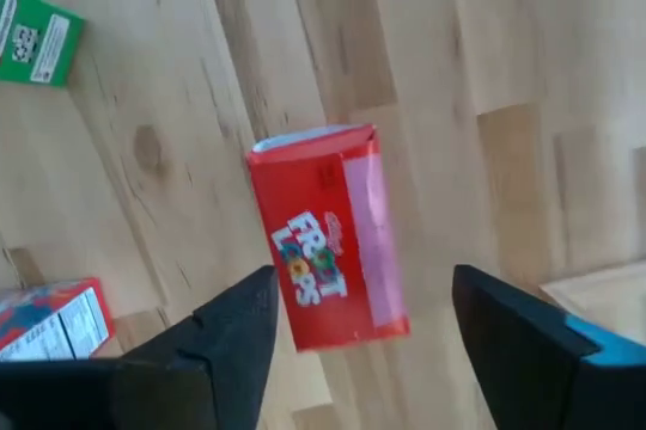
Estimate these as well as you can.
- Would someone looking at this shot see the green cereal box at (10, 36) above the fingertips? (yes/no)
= Yes.
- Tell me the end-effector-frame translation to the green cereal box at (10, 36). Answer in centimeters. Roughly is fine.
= left 16, up 7, forward 9
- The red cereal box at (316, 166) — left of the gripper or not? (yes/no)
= Yes.
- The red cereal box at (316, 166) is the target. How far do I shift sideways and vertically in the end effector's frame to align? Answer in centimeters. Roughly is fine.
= left 2, up 3
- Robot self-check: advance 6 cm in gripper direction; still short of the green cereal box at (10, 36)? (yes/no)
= Yes.
